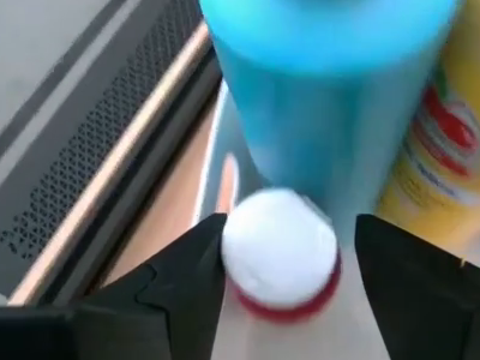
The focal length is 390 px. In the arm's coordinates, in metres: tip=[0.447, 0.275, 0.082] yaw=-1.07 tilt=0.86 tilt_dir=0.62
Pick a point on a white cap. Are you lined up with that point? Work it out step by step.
White cap: pixel (277, 240)
Going straight down, the gripper lands at: (294, 234)
Offset right in the picture ≈ -0.003 m
Offset up in the picture ≈ -0.006 m
Picture right, in the arm's axes = (cos(yaw), sin(yaw)) = (cos(-1.07), sin(-1.07)) = (0.480, -0.877)
Picture up, in the arm's axes = (-sin(yaw), cos(yaw)) = (0.877, 0.480)
Move = offset right × picture right + offset up × picture up = -0.003 × (0.480, -0.877) + (-0.006) × (0.877, 0.480) = (-0.007, 0.000) m
Goal = tip + move = (0.447, 0.275) + (-0.007, 0.000) = (0.440, 0.275) m
Distance to move = √((-0.007)² + 0.000²) = 0.007 m
Lined up (within 0.02 m)? 0.007 < 0.02, so yes
